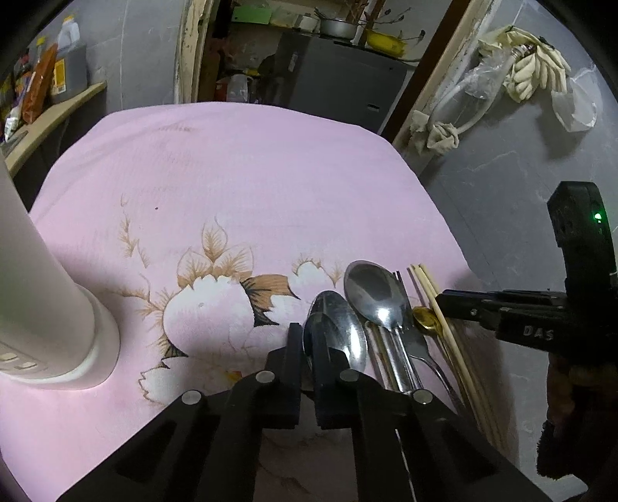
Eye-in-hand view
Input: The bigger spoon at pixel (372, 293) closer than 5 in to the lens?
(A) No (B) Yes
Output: A
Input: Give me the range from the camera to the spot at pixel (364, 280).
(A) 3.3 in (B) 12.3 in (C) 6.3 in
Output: C
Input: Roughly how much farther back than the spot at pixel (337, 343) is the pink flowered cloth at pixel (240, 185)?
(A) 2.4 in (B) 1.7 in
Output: A
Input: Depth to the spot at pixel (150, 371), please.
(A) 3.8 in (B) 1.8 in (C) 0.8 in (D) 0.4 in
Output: A
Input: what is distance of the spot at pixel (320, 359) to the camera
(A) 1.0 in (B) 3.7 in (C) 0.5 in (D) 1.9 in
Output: B
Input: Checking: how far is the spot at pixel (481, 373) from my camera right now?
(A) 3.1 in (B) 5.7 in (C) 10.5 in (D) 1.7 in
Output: B
